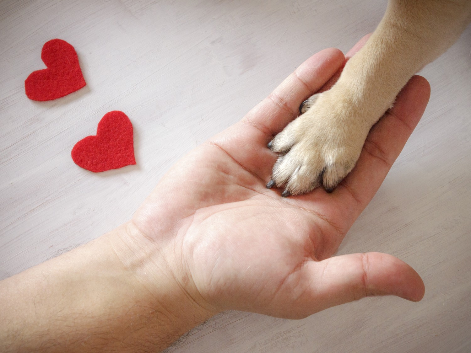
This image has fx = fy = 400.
Compute the real length of the red felt heart at (x=107, y=145).
Options: 0.035 meters | 0.051 meters
Answer: 0.035 meters
